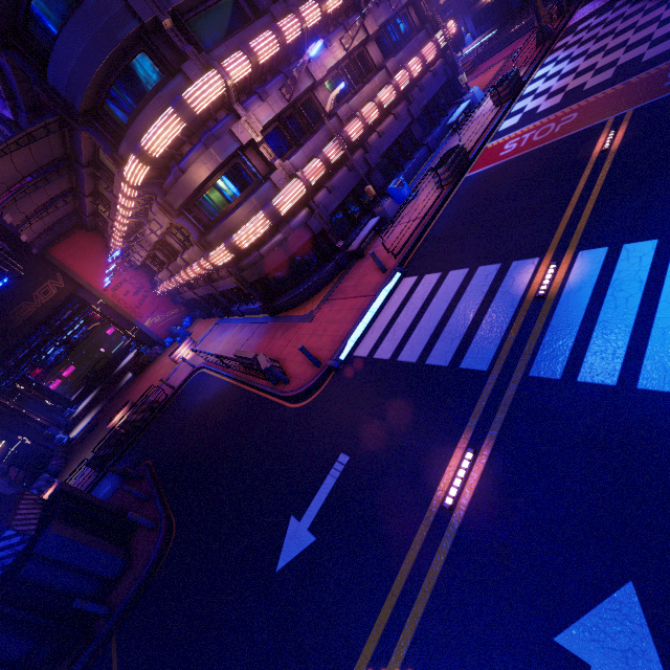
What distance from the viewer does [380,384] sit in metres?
9.55

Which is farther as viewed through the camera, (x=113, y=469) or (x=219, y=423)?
(x=113, y=469)

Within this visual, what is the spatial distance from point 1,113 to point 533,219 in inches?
1014

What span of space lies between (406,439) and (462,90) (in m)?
24.5

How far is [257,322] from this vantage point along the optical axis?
66.4 feet

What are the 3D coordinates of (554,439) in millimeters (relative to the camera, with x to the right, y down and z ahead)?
(3754, 1783, 5734)

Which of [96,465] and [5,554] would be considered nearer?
[5,554]

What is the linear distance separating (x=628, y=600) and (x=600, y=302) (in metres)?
5.22

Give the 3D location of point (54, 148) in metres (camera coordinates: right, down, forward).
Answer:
(-13.41, -8.95, 16.05)

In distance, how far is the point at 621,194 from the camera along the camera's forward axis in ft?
28.2

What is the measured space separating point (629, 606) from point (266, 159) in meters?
16.5

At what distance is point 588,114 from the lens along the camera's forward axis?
12367 millimetres

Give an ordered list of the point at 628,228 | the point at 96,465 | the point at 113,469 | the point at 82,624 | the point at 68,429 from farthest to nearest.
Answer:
the point at 68,429
the point at 96,465
the point at 113,469
the point at 82,624
the point at 628,228

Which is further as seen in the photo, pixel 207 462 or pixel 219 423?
pixel 219 423

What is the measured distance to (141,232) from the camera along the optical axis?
22.3m

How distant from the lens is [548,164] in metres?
11.8

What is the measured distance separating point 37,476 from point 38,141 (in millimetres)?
28371

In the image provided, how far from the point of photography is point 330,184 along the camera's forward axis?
16406mm

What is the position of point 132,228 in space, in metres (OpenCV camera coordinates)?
(-13.10, -6.87, 21.66)

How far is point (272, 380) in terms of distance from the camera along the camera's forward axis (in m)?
13.0

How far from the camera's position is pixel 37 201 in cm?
1959

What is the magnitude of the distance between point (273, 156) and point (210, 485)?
44.1 ft

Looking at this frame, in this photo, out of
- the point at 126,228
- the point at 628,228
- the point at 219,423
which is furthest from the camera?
the point at 126,228
